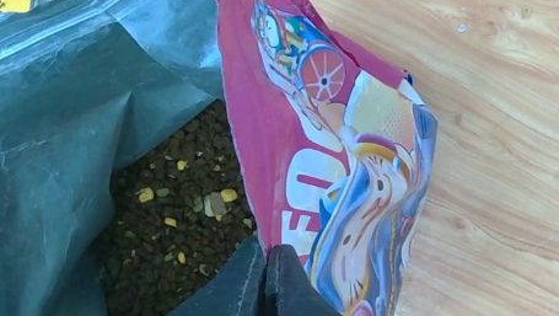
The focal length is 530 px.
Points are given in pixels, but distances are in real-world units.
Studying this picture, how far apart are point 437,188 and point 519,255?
0.081 m

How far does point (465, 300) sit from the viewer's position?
0.411 m

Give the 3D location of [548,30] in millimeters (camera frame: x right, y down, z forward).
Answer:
(212, -100, 414)

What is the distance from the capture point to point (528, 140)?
0.411 metres

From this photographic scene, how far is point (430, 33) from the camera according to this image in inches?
16.94

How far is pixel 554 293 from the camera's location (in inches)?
15.74

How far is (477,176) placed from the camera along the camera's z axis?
41.6 cm

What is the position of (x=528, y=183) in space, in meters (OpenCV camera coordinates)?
(0.196, 0.020, 0.409)

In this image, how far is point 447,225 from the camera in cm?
41.7

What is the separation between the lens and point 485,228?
412mm

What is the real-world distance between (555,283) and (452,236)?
0.086m

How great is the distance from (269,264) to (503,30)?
1.214 feet

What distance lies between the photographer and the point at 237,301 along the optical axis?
3.81 inches

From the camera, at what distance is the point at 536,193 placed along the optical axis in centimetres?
40.7

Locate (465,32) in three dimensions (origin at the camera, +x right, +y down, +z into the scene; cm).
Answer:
(14.9, -10.0, 42.6)
